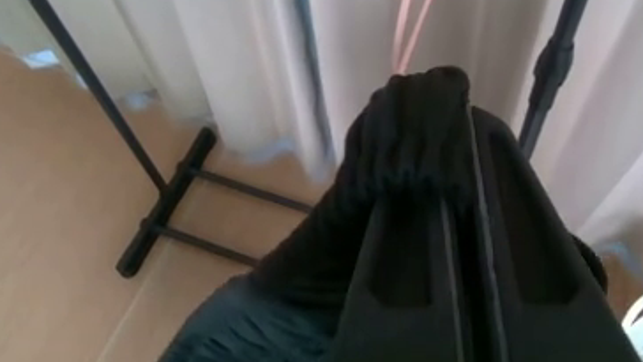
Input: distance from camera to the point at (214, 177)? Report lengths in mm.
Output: ~1363 mm
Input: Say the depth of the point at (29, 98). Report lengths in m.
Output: ~1.517 m
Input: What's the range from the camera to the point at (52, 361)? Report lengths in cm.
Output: ~120.5 cm
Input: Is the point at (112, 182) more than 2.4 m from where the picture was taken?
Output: No
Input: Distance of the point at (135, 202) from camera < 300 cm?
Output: Yes
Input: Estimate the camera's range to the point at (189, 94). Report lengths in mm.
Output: ~1357 mm
